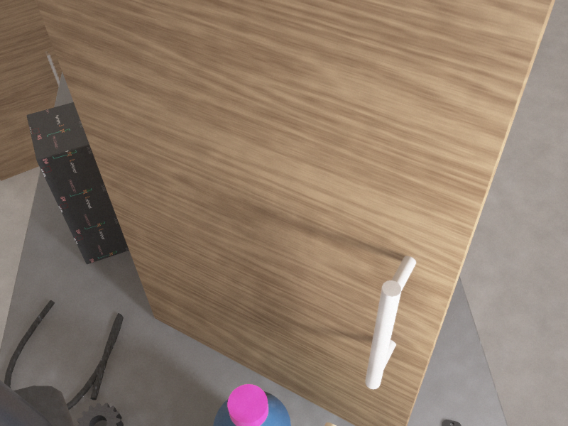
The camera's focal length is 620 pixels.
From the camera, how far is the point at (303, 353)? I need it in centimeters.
54.9 cm

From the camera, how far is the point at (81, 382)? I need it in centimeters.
64.6 cm

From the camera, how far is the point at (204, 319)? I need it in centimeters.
61.6 cm

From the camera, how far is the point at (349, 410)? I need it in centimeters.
58.7 cm

